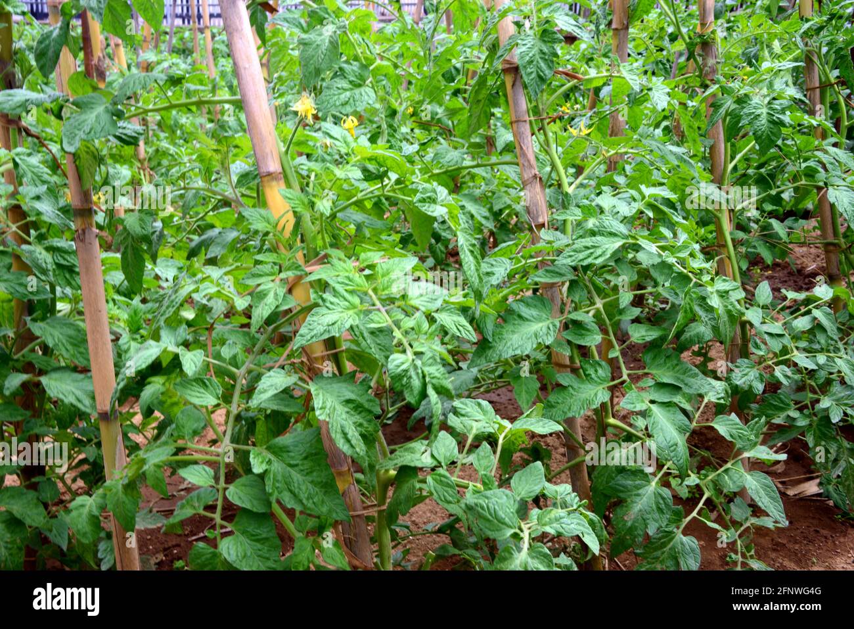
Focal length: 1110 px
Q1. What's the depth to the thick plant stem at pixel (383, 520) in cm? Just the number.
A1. 107.3

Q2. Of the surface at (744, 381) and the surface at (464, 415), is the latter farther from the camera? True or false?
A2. False

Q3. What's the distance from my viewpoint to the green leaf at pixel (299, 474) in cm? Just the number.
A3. 97.1

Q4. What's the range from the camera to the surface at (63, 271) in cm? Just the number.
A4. 113.8

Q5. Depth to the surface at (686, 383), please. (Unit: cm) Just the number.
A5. 109.1

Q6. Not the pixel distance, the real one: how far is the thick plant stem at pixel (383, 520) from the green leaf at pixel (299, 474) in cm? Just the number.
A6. 13.6

